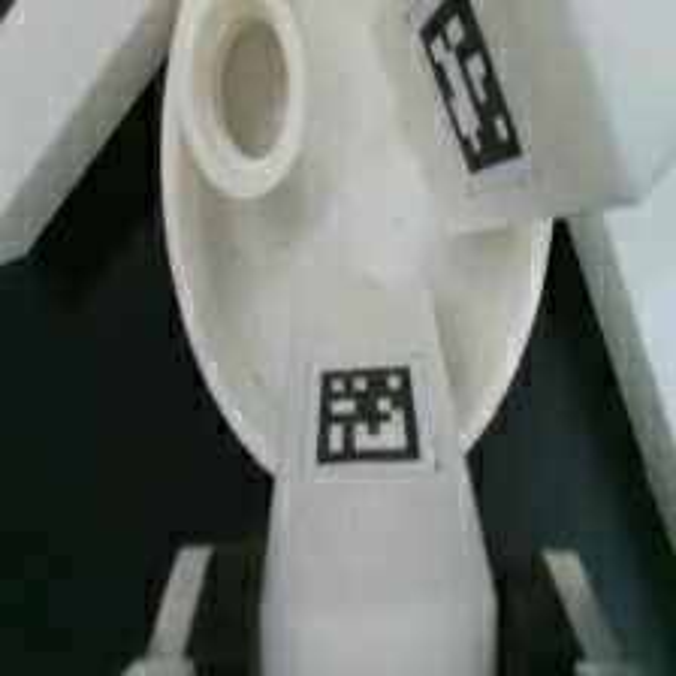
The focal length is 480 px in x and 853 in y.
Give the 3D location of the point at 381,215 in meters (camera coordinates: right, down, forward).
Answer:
(0.012, -0.020, 0.146)

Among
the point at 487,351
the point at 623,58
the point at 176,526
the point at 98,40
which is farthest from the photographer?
the point at 176,526

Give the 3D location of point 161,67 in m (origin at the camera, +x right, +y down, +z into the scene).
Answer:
(-0.057, -0.046, 0.149)

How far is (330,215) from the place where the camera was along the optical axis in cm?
14.7

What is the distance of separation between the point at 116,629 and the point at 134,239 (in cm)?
8.3

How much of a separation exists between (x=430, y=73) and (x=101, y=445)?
0.13m

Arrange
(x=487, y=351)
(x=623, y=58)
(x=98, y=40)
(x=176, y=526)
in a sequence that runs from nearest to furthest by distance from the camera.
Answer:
1. (x=623, y=58)
2. (x=98, y=40)
3. (x=487, y=351)
4. (x=176, y=526)

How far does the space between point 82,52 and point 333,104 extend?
0.07 meters

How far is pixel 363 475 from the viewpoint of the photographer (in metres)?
0.08

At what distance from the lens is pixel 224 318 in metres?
0.15

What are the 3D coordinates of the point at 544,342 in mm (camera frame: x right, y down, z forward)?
(67, 2, 158)

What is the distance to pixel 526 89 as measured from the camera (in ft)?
0.24

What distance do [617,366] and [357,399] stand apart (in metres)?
0.10

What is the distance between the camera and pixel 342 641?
0.216 feet

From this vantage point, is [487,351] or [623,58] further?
[487,351]

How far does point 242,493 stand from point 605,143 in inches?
5.33

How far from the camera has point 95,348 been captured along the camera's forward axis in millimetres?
163

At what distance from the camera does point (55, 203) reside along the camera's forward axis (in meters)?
0.15

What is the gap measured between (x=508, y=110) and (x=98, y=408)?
146 mm

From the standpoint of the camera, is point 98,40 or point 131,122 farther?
point 131,122

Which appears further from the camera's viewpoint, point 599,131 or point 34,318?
point 34,318

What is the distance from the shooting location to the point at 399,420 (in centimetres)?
10.3

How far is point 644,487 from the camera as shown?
16.3 cm
